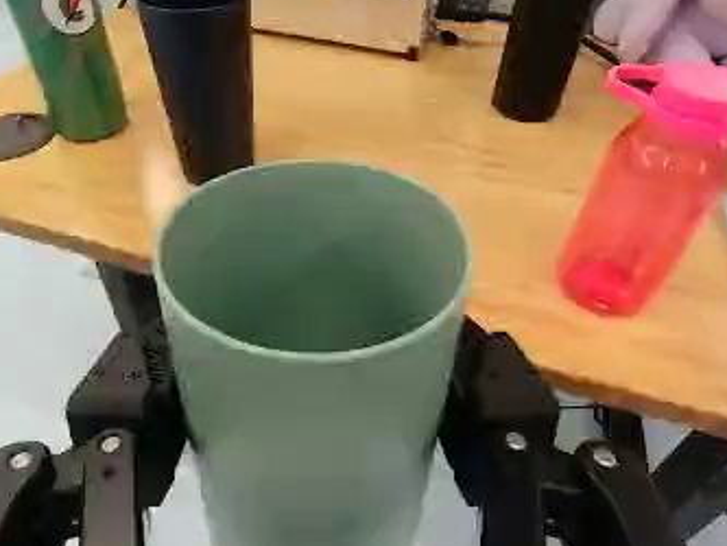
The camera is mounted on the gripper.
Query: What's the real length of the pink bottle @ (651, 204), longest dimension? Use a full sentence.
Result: Along its longest axis, the pink bottle @ (651, 204) measures 168 mm.
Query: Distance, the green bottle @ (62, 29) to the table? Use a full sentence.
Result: Going straight from the green bottle @ (62, 29) to the table covers 399 mm.
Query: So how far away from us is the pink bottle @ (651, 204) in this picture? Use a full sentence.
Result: Seen from the camera, the pink bottle @ (651, 204) lies at a depth of 305 mm.
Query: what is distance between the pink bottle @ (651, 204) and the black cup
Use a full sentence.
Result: Between the pink bottle @ (651, 204) and the black cup, the distance is 310 mm.
